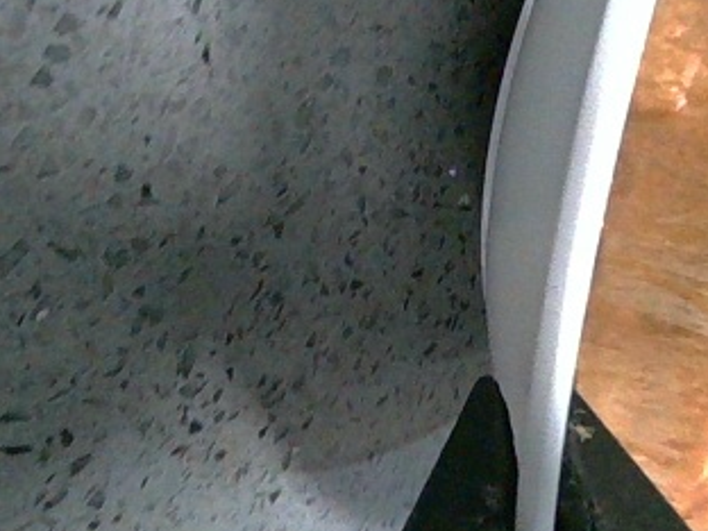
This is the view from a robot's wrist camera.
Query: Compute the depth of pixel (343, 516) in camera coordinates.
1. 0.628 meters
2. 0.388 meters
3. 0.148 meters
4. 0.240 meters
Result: 3.
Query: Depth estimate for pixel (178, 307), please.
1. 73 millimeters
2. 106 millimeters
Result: 2.
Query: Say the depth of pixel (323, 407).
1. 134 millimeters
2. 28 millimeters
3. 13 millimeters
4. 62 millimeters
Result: 1.
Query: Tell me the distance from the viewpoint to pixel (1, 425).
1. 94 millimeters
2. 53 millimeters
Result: 1.
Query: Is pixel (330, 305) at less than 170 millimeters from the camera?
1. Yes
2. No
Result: 1.
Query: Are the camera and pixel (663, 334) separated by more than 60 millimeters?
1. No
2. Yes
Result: 2.
